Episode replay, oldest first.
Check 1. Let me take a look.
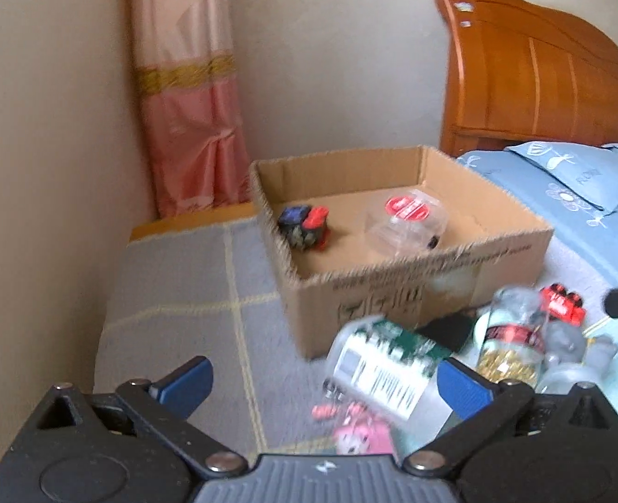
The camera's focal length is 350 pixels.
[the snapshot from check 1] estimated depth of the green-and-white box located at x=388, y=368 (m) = 0.18
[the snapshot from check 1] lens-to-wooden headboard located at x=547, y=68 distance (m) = 0.94
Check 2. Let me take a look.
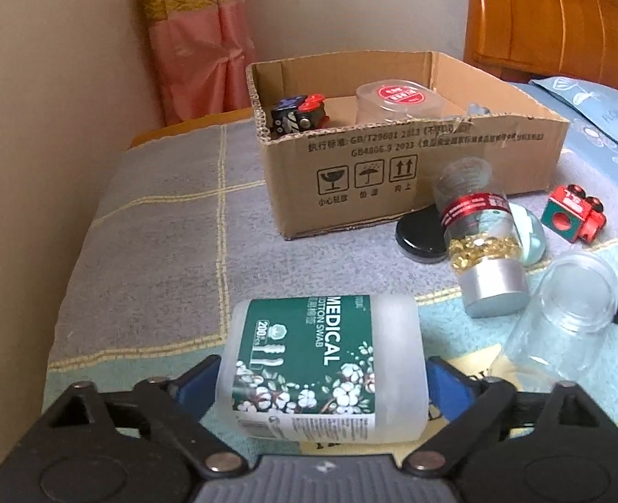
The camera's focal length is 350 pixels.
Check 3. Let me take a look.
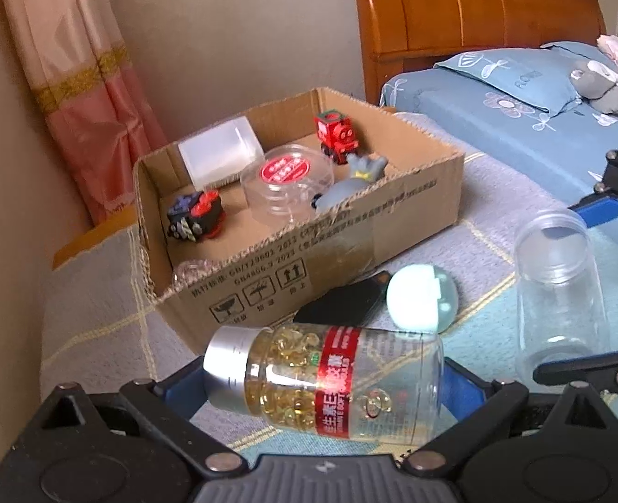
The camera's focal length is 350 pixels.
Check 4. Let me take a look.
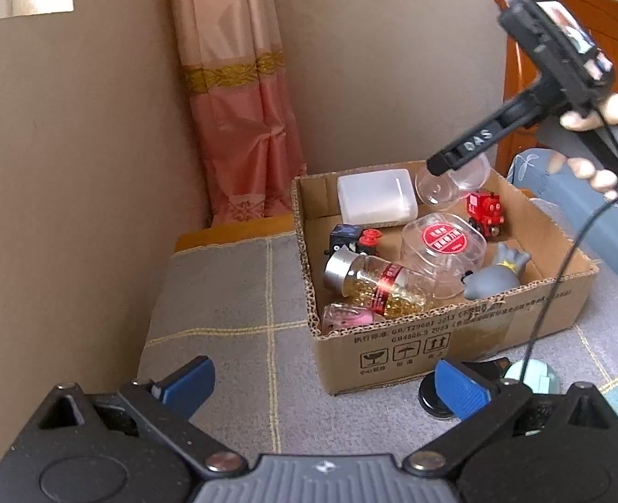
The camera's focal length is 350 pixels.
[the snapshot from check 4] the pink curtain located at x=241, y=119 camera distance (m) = 0.71
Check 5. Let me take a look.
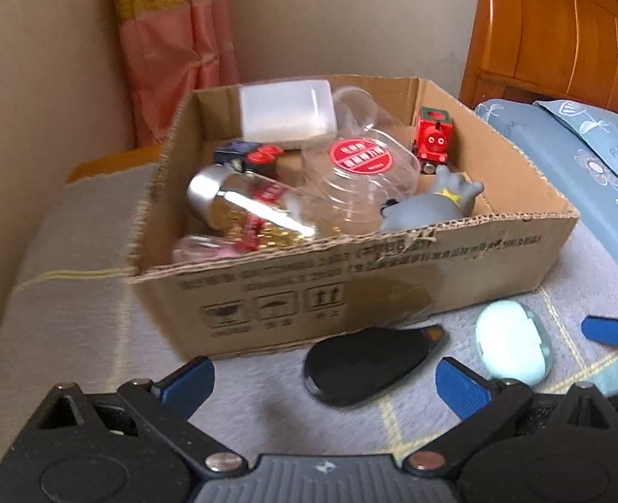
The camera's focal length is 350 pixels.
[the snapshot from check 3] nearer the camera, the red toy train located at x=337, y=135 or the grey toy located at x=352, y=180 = grey toy
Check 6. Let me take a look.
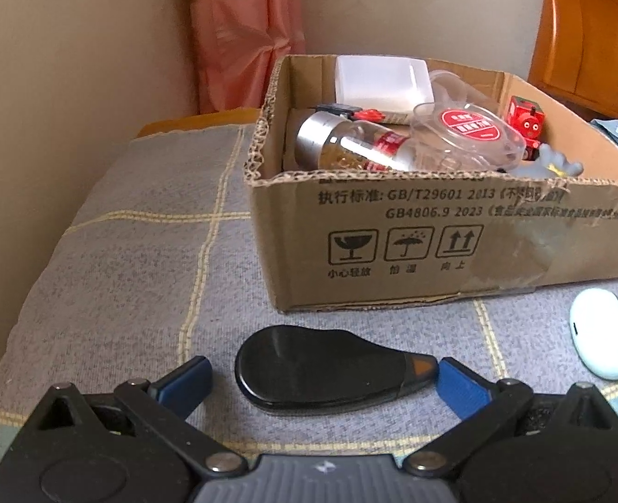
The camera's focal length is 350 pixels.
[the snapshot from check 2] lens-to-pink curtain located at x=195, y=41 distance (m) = 0.61
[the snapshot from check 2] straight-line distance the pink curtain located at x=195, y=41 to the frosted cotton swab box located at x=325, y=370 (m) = 0.74
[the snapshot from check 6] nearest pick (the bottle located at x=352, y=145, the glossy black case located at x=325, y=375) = glossy black case
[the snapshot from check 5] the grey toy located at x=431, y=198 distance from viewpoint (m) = 0.20
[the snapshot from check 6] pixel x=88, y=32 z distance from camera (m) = 0.29
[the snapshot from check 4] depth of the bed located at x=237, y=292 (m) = 0.36
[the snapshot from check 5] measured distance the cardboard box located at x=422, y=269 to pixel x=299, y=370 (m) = 0.09
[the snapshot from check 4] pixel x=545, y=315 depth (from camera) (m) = 0.24
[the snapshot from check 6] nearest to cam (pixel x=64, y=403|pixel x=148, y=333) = pixel x=64, y=403
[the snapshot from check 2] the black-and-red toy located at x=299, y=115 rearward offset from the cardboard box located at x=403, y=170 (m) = 0.08
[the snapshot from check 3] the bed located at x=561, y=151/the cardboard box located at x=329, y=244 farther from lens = bed
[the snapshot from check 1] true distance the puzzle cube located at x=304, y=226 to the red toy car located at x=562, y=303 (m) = 0.26
